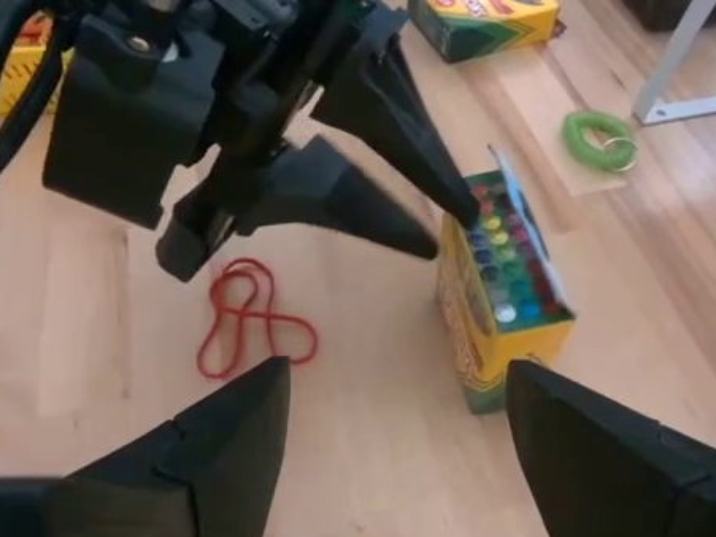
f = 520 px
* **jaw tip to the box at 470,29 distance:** 35.8 cm
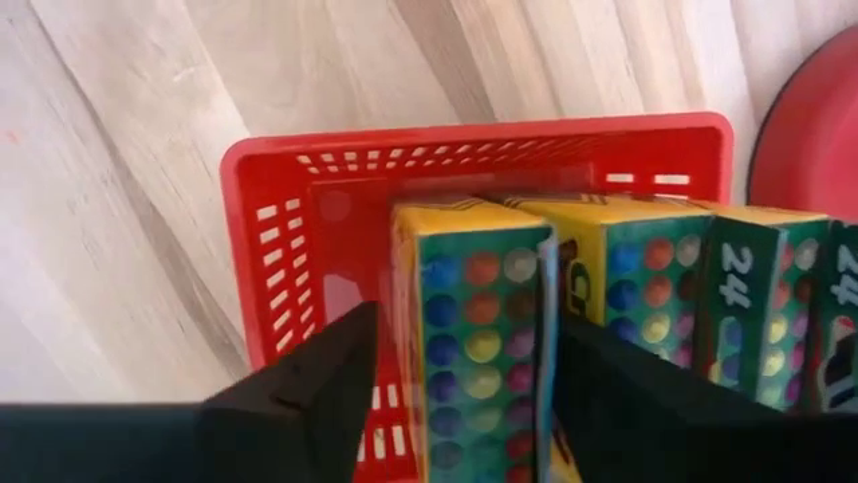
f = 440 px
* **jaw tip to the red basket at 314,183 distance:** 8.9 cm
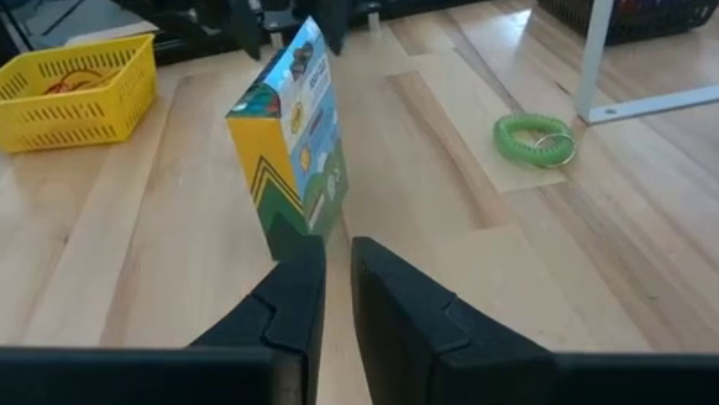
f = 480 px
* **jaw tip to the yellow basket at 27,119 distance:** 37.9 cm
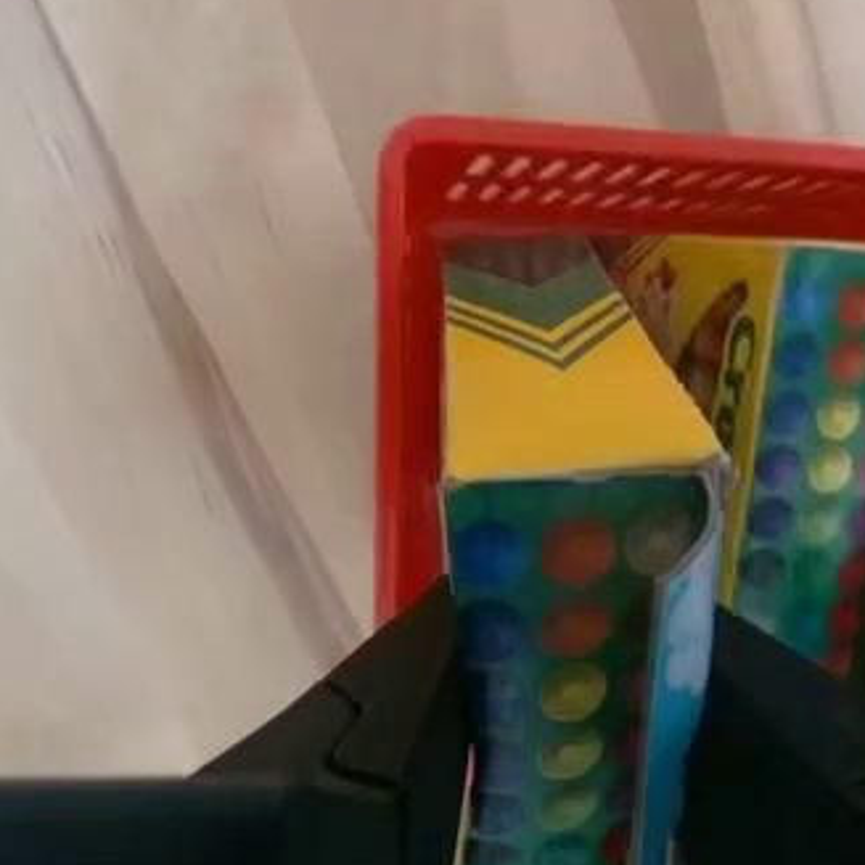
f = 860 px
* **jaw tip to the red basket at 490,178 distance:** 8.3 cm
